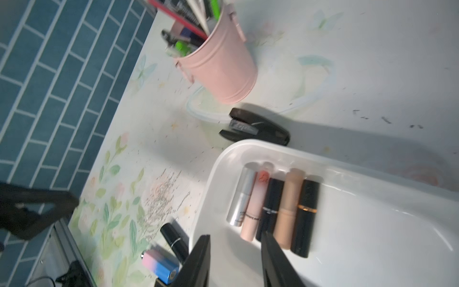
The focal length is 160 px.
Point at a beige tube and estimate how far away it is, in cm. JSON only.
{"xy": [294, 177], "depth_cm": 19.6}
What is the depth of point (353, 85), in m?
0.213
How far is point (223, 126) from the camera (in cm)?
29.8
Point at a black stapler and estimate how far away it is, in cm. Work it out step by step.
Location: (249, 126)
Edges: (230, 122), (286, 144)
Apparent size = sqrt((286 - 230)^2 + (144 - 122)^2) = 60 px
True size: about 9.3 cm
Distance from the camera = focal length * true size / apparent size = 160 * 9.3 / 60 = 24.8 cm
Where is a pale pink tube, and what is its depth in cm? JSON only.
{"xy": [260, 186], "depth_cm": 21.8}
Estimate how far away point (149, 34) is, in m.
0.539
